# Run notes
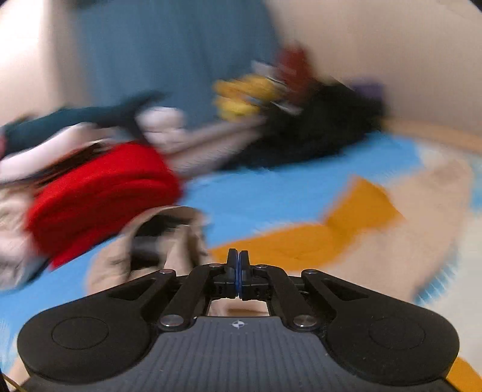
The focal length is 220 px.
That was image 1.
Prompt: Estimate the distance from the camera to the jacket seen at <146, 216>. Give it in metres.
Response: It's about 0.454 meters away.

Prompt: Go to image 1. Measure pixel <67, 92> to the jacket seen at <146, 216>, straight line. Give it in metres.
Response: Just about 1.210 meters.

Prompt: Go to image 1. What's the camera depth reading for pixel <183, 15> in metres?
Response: It's 1.329 meters away.

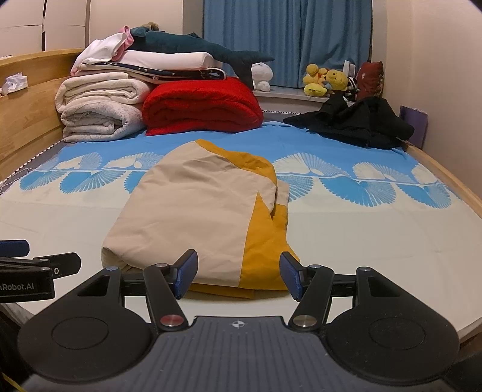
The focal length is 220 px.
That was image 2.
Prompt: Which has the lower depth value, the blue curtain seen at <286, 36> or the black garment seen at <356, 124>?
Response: That would be the black garment.

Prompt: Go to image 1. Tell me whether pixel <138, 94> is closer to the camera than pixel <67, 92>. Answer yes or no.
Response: yes

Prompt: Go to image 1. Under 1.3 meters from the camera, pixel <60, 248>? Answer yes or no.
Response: yes

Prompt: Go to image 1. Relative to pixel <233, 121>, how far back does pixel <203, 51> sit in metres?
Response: 0.382 meters, approximately.

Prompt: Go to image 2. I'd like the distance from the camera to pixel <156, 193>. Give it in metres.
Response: Roughly 0.414 meters.

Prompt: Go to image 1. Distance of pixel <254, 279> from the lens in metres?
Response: Roughly 0.098 meters from the viewpoint.

